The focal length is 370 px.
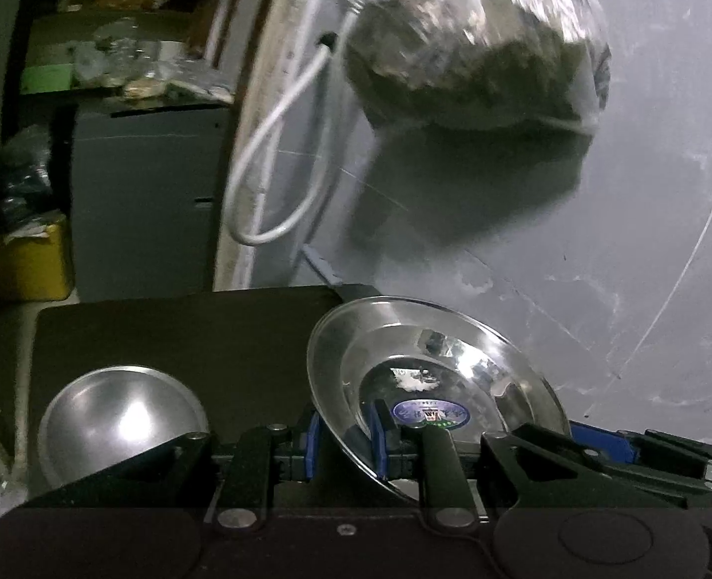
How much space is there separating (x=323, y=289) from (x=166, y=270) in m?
0.765

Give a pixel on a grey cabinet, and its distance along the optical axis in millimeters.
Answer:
[144,196], 897 millimeters

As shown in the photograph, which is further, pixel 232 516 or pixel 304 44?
pixel 304 44

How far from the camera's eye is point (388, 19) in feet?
0.923

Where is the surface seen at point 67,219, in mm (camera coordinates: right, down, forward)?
(-1200, -325, 1187)

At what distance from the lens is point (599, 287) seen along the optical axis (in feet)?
1.021

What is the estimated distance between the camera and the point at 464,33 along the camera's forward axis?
25.1cm

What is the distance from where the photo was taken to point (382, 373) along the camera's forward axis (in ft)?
0.683

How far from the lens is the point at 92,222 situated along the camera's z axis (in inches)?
32.88

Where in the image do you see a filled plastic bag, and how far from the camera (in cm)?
(470, 52), 25.7 cm

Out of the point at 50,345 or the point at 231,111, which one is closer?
the point at 50,345

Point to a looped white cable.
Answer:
(267, 178)

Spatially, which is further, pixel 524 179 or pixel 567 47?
pixel 524 179

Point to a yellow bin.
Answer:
(15, 261)

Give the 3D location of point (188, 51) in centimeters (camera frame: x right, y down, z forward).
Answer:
(-77.9, -115.6, 137.0)

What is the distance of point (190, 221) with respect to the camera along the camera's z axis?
1.029 meters

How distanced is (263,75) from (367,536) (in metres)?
0.701

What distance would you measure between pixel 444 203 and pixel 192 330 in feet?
1.139

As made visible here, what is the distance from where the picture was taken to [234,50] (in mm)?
1141

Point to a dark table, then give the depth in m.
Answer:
(182, 336), 0.372 m

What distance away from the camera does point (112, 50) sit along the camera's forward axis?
3.815 ft

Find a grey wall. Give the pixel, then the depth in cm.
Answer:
(592, 227), 31.4 cm

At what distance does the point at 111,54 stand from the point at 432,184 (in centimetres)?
168.6
